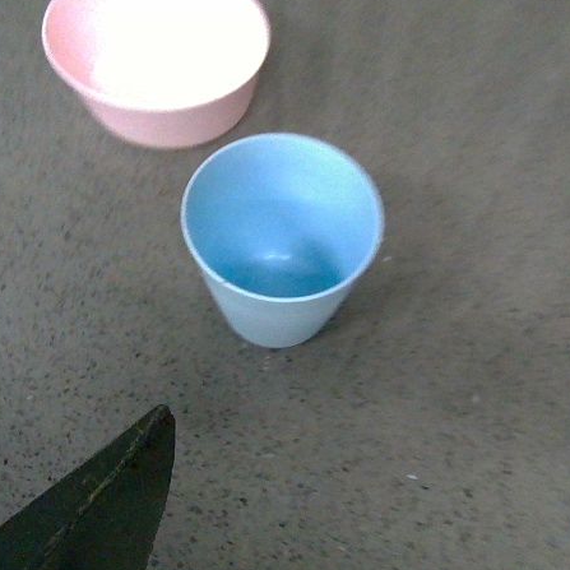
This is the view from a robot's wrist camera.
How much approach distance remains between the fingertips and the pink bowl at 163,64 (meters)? roughly 0.288 m
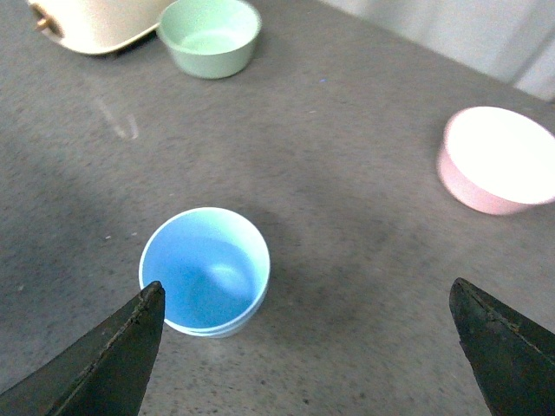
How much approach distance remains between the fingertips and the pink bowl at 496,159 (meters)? roughly 0.289 m
